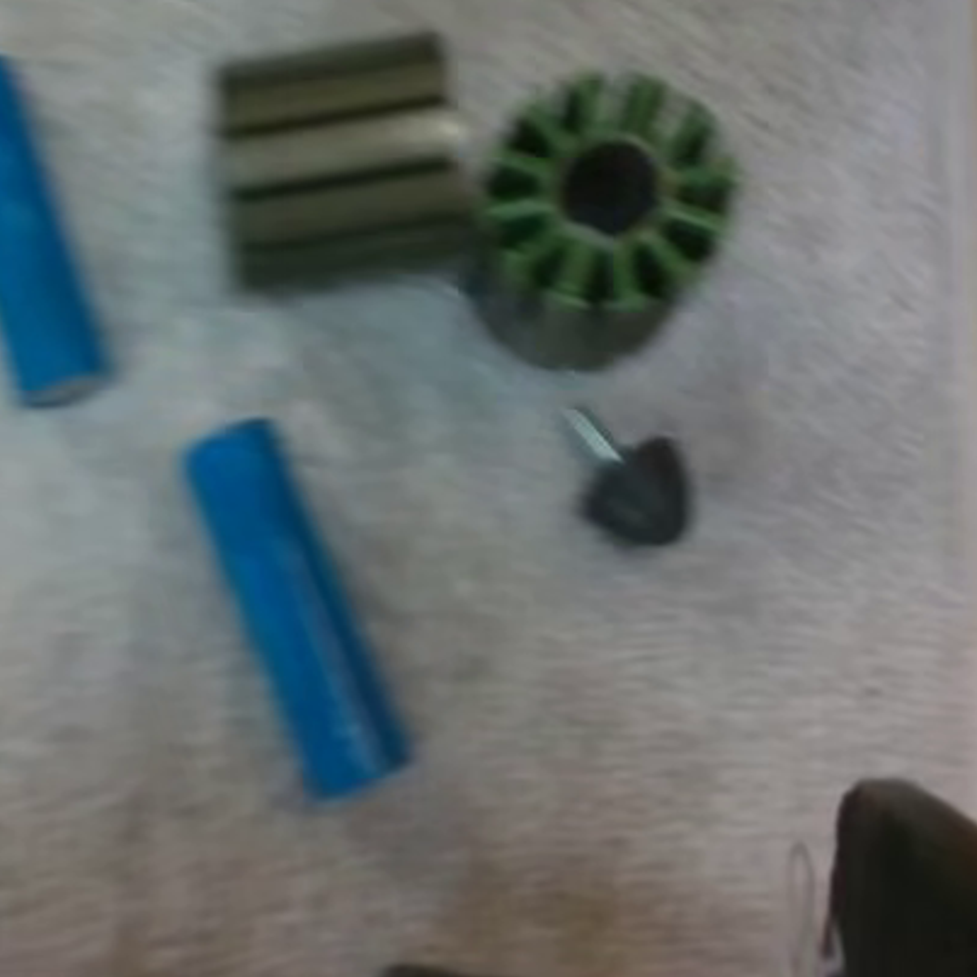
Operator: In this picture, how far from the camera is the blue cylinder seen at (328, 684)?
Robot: 24.1 centimetres
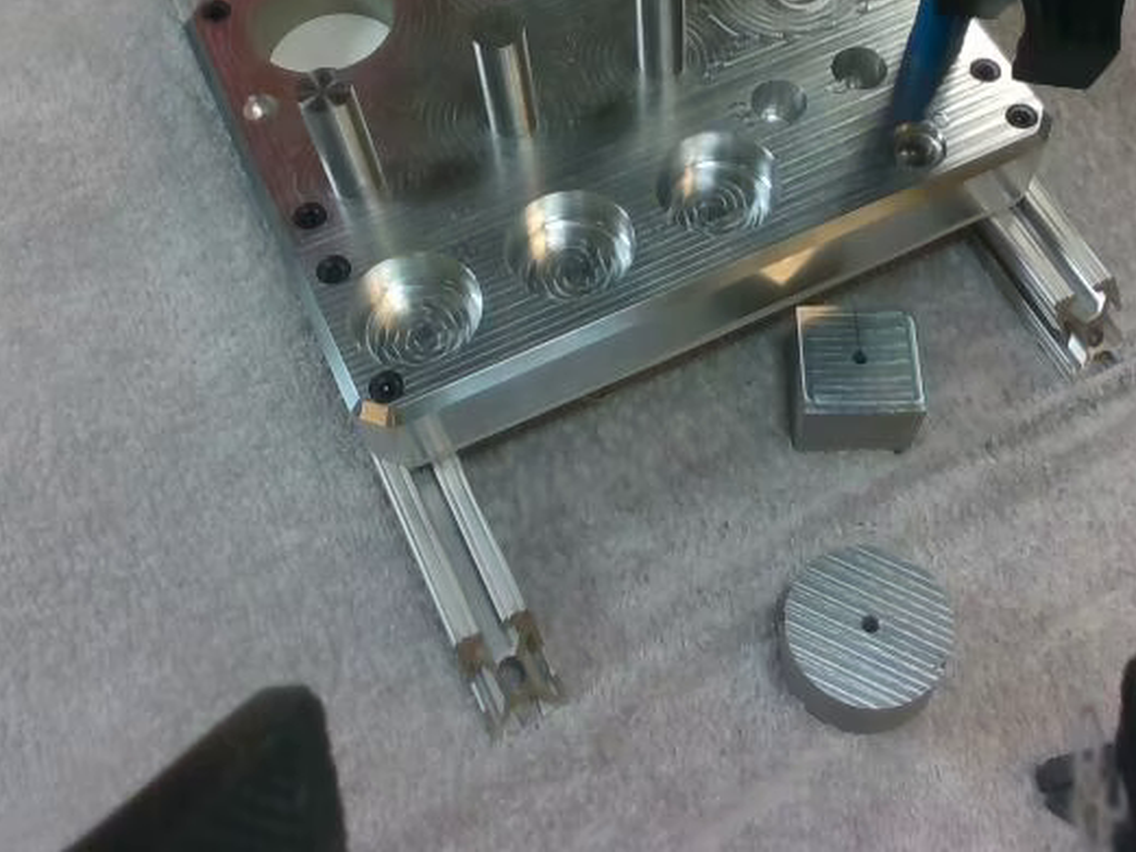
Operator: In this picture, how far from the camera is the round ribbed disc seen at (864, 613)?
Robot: 38.6 centimetres
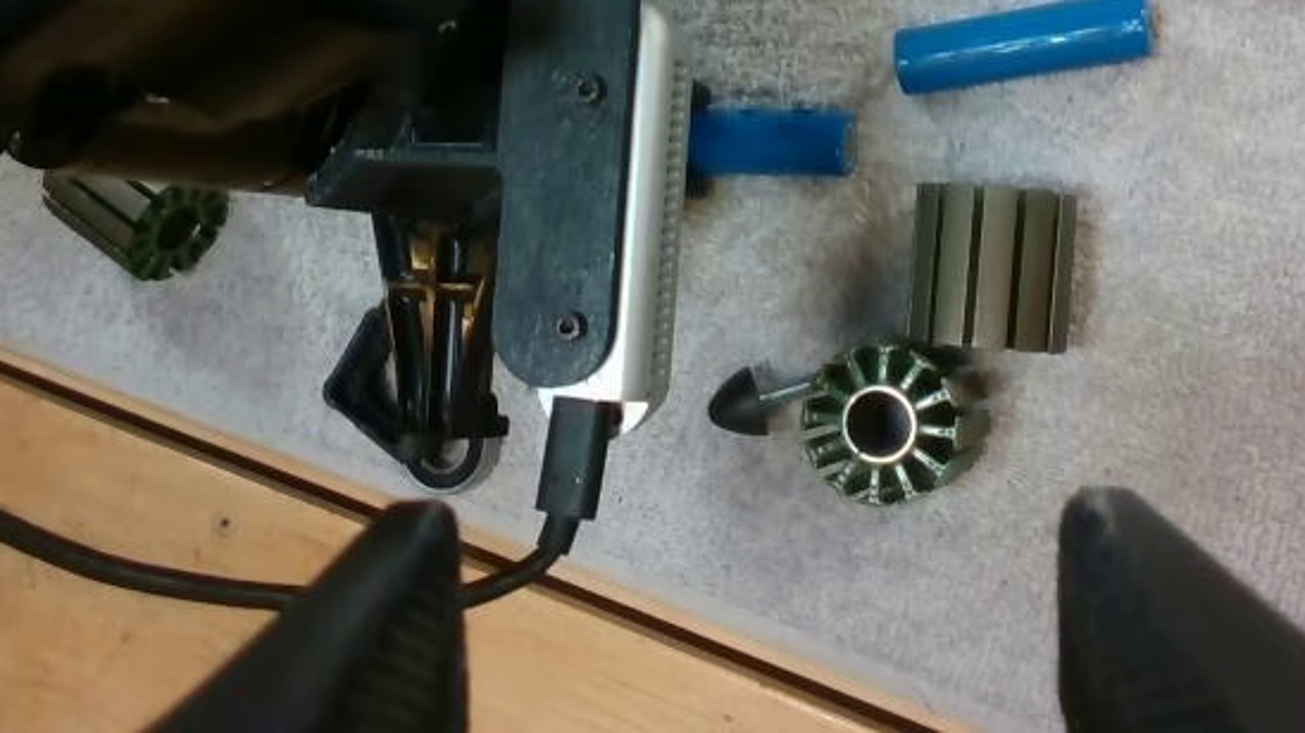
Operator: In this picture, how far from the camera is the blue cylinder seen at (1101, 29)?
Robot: 36.6 centimetres
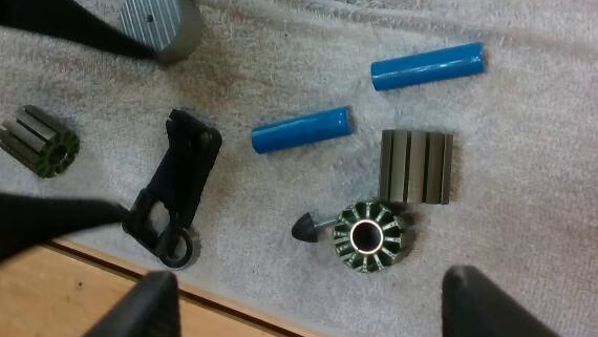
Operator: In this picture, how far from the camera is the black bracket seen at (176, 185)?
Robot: 43.3 centimetres
